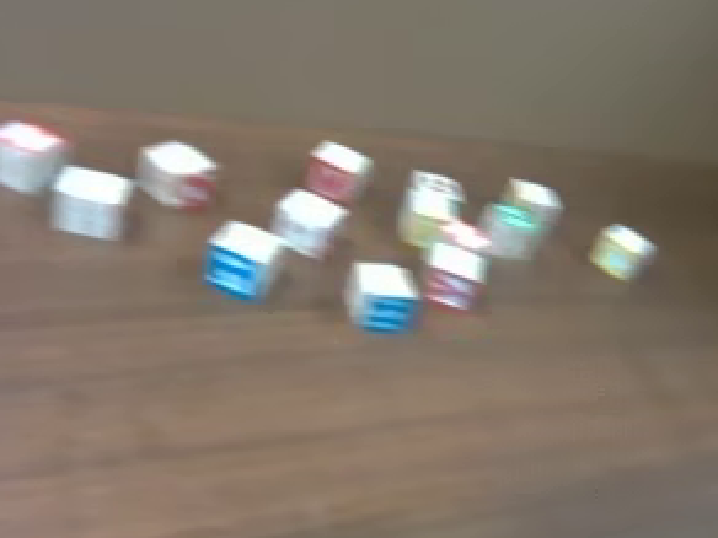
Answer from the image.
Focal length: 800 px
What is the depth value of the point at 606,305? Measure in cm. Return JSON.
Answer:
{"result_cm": 59.4}
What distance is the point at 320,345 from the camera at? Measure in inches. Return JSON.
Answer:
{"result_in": 19.1}
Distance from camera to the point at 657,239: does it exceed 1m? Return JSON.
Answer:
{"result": false}
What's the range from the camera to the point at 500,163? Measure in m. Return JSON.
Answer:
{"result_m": 0.736}
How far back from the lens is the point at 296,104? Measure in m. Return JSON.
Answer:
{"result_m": 0.689}
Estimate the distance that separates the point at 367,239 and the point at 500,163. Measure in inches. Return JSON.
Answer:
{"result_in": 8.3}
